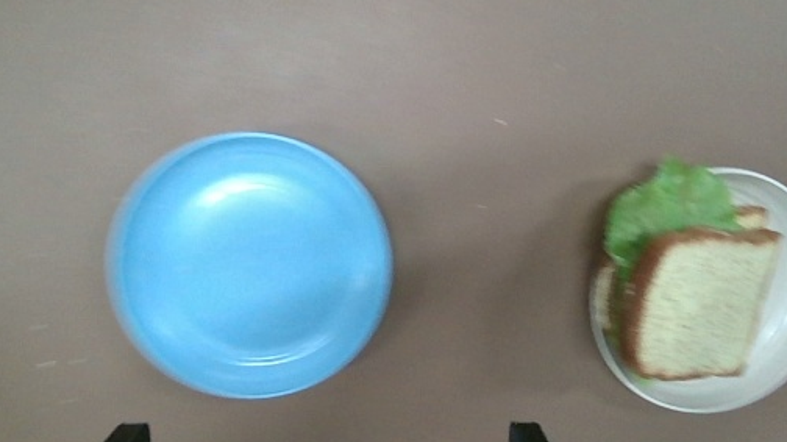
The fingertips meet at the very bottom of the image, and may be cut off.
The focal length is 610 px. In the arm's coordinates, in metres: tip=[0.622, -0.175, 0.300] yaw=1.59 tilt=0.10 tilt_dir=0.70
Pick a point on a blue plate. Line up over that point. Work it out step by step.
Blue plate: pixel (252, 258)
Going straight down, the gripper lands at: (332, 226)
Gap right in the image ≈ -0.061 m
Gap up in the image ≈ -0.022 m
Image right, in the arm's axes = (cos(yaw), sin(yaw)) = (cos(1.59), sin(1.59)) = (-0.019, 1.000)
Image up, in the arm's axes = (-sin(yaw), cos(yaw)) = (-1.000, -0.019)
Move = gap right × image right + gap up × image up = -0.061 × (-0.019, 1.000) + (-0.022) × (-1.000, -0.019) = (0.023, -0.061) m
Goal = tip + move = (0.622, -0.175) + (0.023, -0.061) = (0.645, -0.236) m
Distance to move = √(0.023² + (-0.061)²) = 0.065 m
Already lined up (within 0.02 m)? 0.065 ≥ 0.02, so no
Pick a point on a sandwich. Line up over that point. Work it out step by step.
Sandwich: pixel (689, 263)
Going straight down, the gripper lands at: (332, 226)
Gap right in the image ≈ 0.246 m
Gap up in the image ≈ -0.023 m
Image right, in the arm's axes = (cos(yaw), sin(yaw)) = (cos(1.59), sin(1.59)) = (-0.019, 1.000)
Image up, in the arm's axes = (-sin(yaw), cos(yaw)) = (-1.000, -0.019)
Move = gap right × image right + gap up × image up = 0.246 × (-0.019, 1.000) + (-0.023) × (-1.000, -0.019) = (0.018, 0.246) m
Goal = tip + move = (0.622, -0.175) + (0.018, 0.246) = (0.640, 0.071) m
Distance to move = √(0.018² + 0.246²) = 0.247 m
Already lined up (within 0.02 m)? 0.247 ≥ 0.02, so no
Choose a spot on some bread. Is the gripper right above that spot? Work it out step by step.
Bread: pixel (694, 294)
Going straight down, the gripper lands at: (332, 226)
Gap right in the image ≈ 0.251 m
Gap up in the image ≈ -0.046 m
Image right, in the arm's axes = (cos(yaw), sin(yaw)) = (cos(1.59), sin(1.59)) = (-0.019, 1.000)
Image up, in the arm's axes = (-sin(yaw), cos(yaw)) = (-1.000, -0.019)
Move = gap right × image right + gap up × image up = 0.251 × (-0.019, 1.000) + (-0.046) × (-1.000, -0.019) = (0.041, 0.252) m
Goal = tip + move = (0.622, -0.175) + (0.041, 0.252) = (0.663, 0.077) m
Distance to move = √(0.041² + 0.252²) = 0.255 m
Lined up (within 0.02 m)? 0.255 ≥ 0.02, so no
